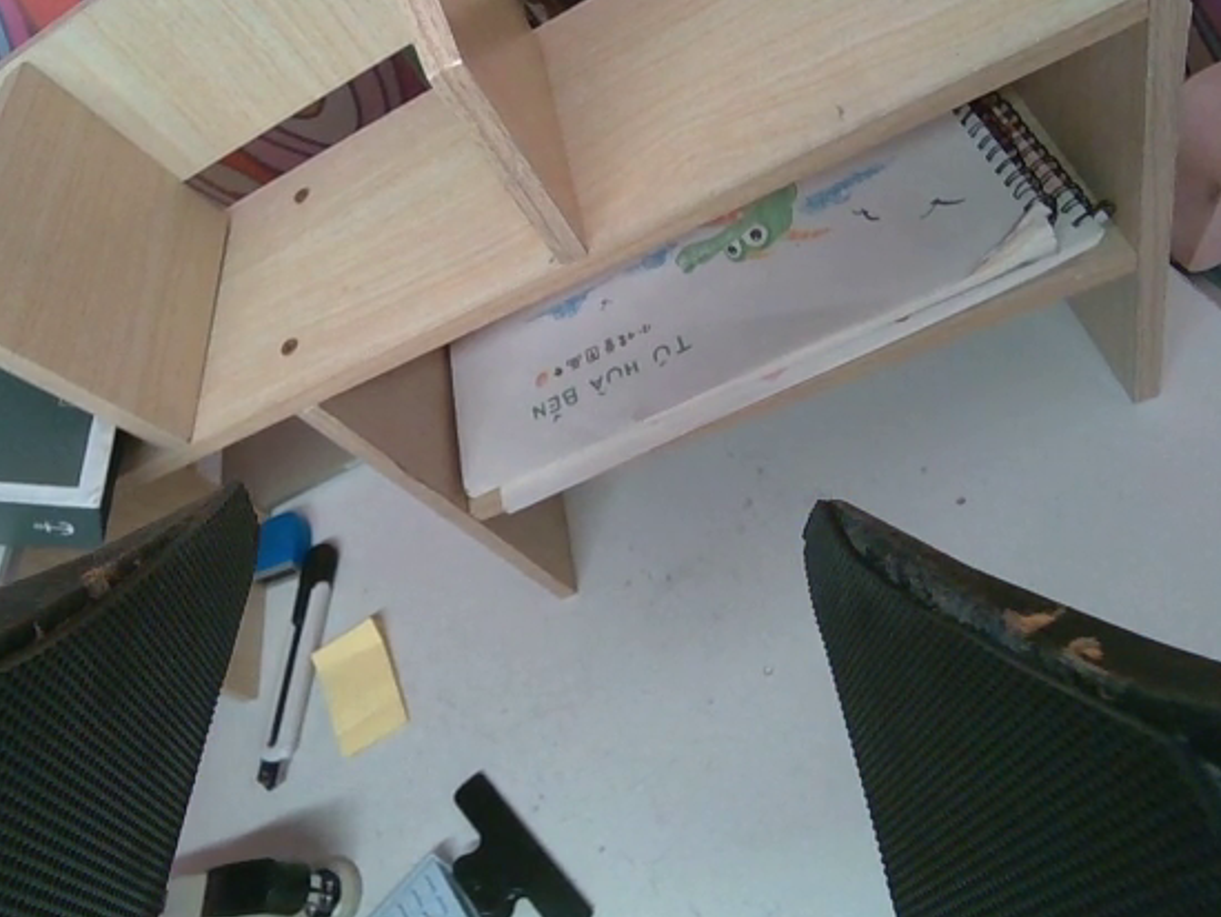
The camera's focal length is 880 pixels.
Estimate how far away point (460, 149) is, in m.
0.375
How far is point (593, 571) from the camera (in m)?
0.534
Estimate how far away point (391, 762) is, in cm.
53.7
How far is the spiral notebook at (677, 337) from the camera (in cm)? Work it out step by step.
Physical size: about 29.8 cm
Edges: (460, 436), (1064, 162)
Size in the image = sqrt((1064 - 460)^2 + (436 - 162)^2) = 663 px
Distance from the camera = focal length * physical size / size in the image = 880 * 29.8 / 663 = 39.6 cm
